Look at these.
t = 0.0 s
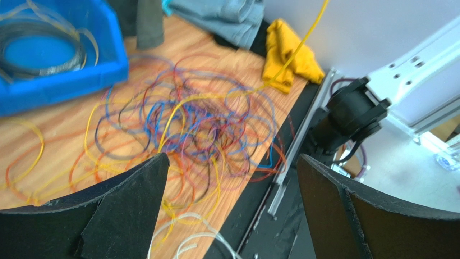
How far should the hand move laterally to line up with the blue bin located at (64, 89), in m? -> left 0.219 meters
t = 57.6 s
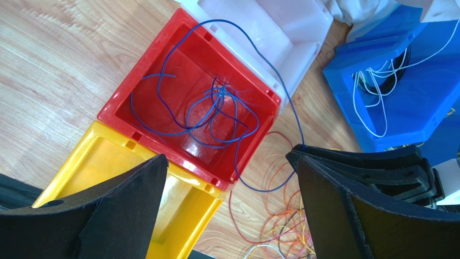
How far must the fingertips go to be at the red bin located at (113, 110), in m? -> 0.112 meters
